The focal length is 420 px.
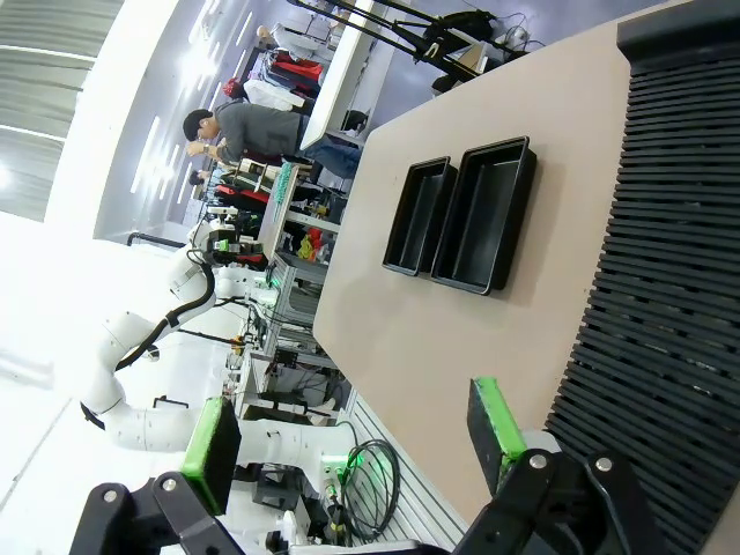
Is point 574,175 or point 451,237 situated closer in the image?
point 574,175

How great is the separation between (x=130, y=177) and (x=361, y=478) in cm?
458.7

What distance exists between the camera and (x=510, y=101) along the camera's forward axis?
1.728ft

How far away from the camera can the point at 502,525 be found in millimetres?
75

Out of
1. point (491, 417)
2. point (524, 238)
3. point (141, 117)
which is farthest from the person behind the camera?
point (141, 117)

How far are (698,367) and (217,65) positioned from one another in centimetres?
667.3

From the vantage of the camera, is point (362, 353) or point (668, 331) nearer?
point (668, 331)

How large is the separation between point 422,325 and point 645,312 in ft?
1.220

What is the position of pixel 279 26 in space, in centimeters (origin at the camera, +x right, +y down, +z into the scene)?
(-113.4, -315.9, 432.2)

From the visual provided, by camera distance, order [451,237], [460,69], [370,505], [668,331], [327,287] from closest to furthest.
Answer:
[668,331]
[451,237]
[370,505]
[327,287]
[460,69]

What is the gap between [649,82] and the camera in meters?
0.285

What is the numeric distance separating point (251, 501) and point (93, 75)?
4444 millimetres

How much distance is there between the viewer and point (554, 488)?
0.087 meters

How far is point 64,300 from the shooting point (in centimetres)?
358.5

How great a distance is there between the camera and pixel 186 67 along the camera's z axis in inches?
174.05

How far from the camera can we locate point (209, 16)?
426.1 cm

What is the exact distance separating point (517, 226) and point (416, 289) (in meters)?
0.239

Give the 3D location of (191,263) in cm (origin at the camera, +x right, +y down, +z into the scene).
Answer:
(-44.1, -5.6, 95.5)

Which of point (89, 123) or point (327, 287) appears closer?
point (327, 287)

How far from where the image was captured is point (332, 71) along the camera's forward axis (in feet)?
6.814

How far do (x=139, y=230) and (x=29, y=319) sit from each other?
199.6 cm

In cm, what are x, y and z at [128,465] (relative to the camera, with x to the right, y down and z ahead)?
(-203.1, 149.6, 285.3)

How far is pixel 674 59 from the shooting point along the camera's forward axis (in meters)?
0.253
